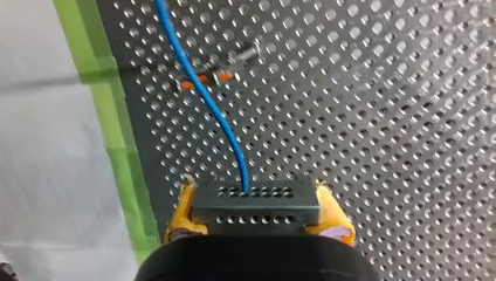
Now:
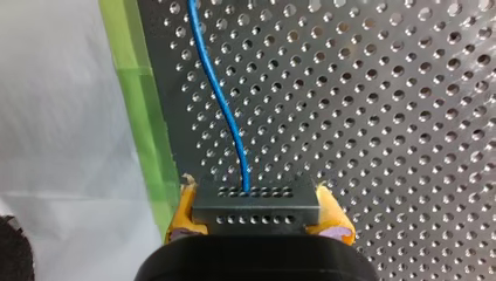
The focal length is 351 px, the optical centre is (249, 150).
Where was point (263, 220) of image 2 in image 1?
moved
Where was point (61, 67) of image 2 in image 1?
[59, 144]
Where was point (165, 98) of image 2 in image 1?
[147, 170]
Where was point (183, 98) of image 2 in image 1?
[161, 170]
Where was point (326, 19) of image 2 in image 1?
[269, 117]
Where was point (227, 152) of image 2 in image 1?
hidden
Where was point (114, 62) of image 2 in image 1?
[104, 142]
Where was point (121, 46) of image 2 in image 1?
[111, 130]
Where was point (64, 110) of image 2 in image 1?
[60, 177]
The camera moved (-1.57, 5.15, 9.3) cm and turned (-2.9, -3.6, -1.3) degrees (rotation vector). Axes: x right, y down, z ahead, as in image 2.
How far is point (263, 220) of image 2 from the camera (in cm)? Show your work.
Same point in image 1: it moved, so can't triangulate
Depth: about 11.2 cm
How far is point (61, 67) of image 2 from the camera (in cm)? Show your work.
Same point in image 1: (59, 144)
Lens distortion: small
With the camera's turn undone = (59, 144) rotated by (2.9, 3.6, 1.3) degrees = (87, 123)
Shift in y = 123 - 67 = 56 px
Pixels from centre = 123 - 150 = -27 px
Depth = (focal length * move down - pixels from centre * move ahead) / shift = (351 * 5.15 - (-27) * 9.3) / 56 = (1807.65 - (-251.1)) / 56 = 2058.75 / 56 = 36.8 cm
